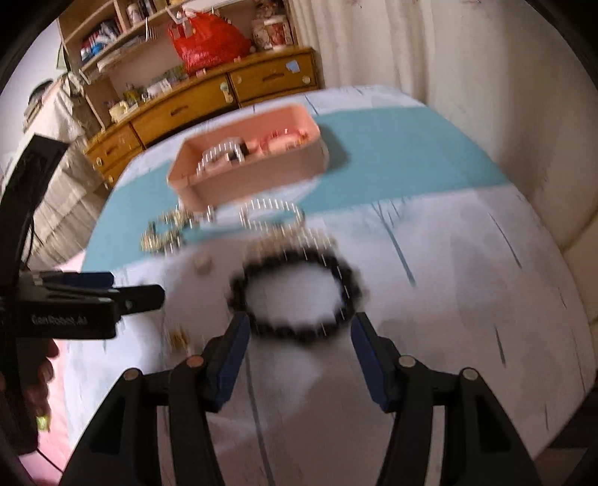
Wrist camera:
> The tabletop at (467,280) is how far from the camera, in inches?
Approx. 5.8 in.
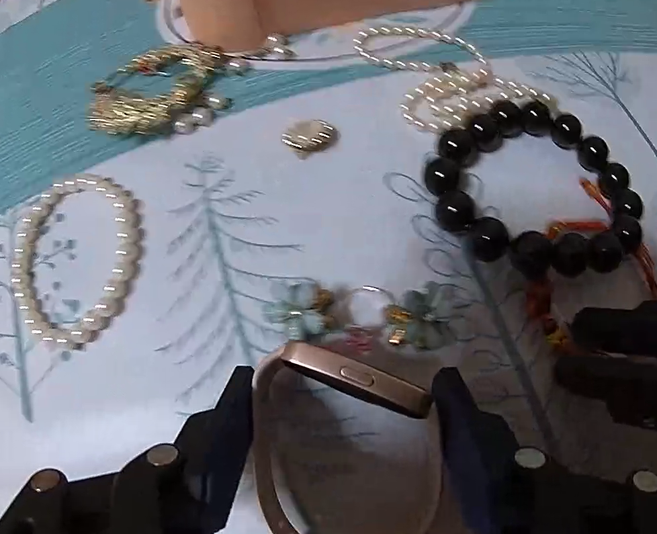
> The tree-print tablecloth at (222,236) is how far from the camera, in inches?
Approx. 5.9 in.
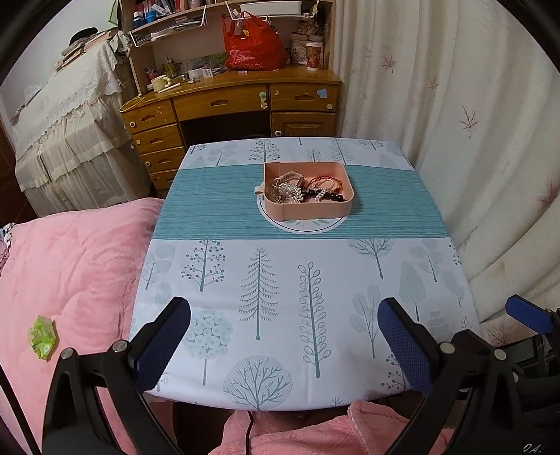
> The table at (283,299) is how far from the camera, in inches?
Approx. 13.5 in.
